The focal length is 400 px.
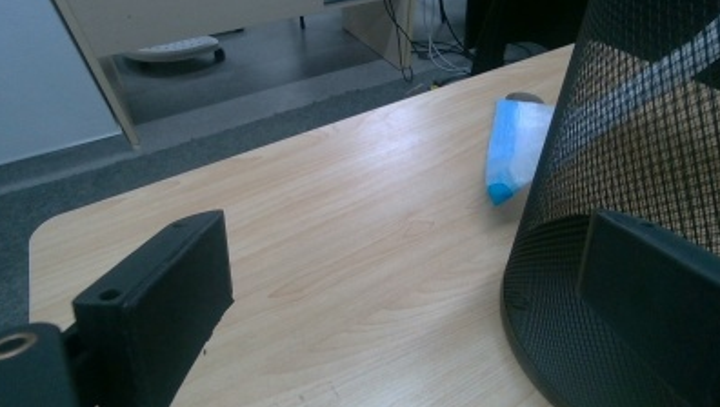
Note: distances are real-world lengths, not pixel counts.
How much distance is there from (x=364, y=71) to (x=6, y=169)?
4.460 ft

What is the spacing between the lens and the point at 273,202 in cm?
37.8

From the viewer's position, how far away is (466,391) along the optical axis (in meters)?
0.257

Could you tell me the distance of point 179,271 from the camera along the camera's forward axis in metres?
0.076

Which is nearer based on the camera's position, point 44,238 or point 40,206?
point 44,238

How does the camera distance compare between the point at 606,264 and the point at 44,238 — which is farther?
the point at 44,238

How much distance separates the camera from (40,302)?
0.303 metres

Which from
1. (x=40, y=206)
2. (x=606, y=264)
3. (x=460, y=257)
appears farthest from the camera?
(x=40, y=206)

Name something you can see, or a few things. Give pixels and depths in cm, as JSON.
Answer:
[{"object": "blue-edged bag", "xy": [515, 149], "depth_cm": 39.5}]

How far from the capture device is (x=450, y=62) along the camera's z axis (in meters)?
1.843

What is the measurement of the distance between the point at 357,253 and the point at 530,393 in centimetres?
16.1

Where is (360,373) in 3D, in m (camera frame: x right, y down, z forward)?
(0.001, 0.114, 0.265)

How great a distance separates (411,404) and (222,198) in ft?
0.817

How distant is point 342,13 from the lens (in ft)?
6.825

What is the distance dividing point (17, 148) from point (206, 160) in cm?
54.9

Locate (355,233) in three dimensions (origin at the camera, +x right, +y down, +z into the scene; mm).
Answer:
(-4, 27, 351)

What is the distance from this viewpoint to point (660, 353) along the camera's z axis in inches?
2.76

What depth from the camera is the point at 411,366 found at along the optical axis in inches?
10.55
